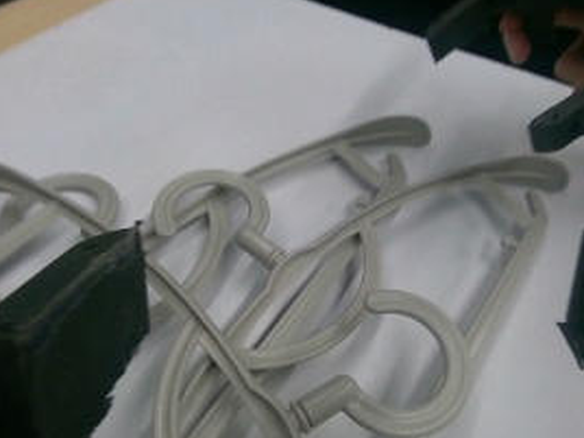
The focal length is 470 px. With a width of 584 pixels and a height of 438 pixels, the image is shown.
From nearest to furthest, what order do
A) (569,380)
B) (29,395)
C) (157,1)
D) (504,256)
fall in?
(29,395) < (569,380) < (504,256) < (157,1)

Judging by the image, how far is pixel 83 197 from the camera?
0.997 ft

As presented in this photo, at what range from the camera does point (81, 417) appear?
0.240 ft

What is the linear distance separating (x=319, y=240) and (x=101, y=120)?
196 mm

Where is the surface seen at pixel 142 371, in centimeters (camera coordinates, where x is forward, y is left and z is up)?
(23.4, 7.2, -7.4)

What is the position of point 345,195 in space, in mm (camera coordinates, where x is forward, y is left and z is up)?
(328, -37, 17)

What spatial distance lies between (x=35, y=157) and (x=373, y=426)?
27.5 centimetres

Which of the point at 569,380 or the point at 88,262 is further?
the point at 569,380

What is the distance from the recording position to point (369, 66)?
44.4 centimetres

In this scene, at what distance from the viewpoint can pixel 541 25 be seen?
269mm

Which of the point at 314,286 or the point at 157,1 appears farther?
the point at 157,1

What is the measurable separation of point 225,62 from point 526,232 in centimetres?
28.7

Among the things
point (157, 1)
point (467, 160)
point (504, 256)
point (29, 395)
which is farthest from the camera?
point (157, 1)

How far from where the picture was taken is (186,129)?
359 mm

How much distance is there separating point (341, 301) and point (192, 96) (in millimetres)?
216

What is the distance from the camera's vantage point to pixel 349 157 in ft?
1.096

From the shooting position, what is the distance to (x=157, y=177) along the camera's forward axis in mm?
323

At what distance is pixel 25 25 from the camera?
18.09 inches

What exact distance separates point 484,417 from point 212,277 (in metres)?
0.162

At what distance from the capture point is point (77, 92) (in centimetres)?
37.6

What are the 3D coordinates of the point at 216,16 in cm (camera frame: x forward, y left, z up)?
(47.9, 7.5, 20.4)

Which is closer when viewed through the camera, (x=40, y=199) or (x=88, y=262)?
(x=88, y=262)

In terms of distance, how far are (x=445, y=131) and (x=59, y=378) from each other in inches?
14.54
